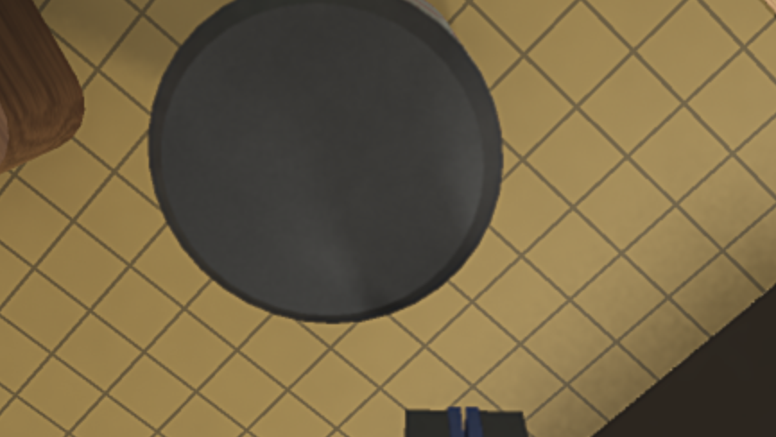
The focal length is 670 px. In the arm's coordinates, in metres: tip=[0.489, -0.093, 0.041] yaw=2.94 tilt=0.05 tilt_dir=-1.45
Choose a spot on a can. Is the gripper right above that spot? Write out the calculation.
Can: at (327, 149)
Going straight down, the gripper lands at: (440, 195)
Gap right in the image ~ -0.025 m
Gap up in the image ~ 0.047 m
Image right, in the arm's axes = (cos(yaw), sin(yaw)) = (cos(2.94), sin(2.94)) = (-0.980, 0.200)
Image up, in the arm's axes = (-sin(yaw), cos(yaw)) = (-0.200, -0.980)
Move = gap right * image right + gap up * image up = -0.025 * (-0.980, 0.200) + 0.047 * (-0.200, -0.980) = (0.015, -0.051) m
New position = tip + move = (0.489, -0.093) + (0.015, -0.051) = (0.504, -0.144) m
Length of the move = sqrt(0.015**2 + (-0.051)**2) = 0.053 m
Lined up (within 0.02 m)? 0.053 >= 0.02, so no
